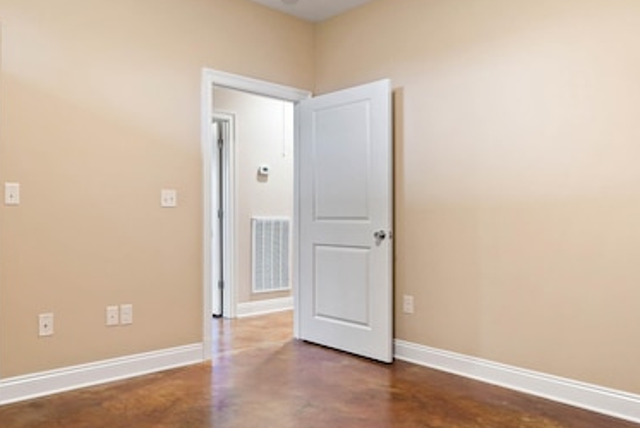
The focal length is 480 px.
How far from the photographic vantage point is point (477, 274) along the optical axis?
3.24 meters

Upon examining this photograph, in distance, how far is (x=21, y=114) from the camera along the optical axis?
2.55 metres

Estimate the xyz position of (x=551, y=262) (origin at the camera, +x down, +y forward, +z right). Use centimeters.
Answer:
(28, 294, 131)

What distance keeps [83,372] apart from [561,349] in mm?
2795

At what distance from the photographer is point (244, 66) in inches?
144

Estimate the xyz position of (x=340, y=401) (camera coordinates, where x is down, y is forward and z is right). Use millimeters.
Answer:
(1051, 2731, 101)

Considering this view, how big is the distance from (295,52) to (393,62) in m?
0.88

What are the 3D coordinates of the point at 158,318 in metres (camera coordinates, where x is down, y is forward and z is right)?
(0.71, 3.15, -1.10)

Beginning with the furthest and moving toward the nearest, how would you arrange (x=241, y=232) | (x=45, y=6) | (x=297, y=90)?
(x=241, y=232) → (x=297, y=90) → (x=45, y=6)

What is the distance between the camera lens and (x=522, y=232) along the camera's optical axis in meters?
3.06

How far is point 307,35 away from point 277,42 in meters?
0.40

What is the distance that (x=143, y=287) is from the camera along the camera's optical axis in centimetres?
307

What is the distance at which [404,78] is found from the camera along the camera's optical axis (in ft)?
11.9

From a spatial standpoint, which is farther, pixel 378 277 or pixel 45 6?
pixel 378 277

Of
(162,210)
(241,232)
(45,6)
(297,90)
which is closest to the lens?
(45,6)

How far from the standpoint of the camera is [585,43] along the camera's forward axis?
9.24ft

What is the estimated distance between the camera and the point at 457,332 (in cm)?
333

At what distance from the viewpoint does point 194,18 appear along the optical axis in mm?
3352

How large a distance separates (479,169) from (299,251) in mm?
1565

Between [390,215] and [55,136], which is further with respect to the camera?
[390,215]

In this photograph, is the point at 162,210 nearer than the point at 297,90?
Yes

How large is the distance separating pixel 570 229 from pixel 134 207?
2.61 m

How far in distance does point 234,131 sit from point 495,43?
266cm
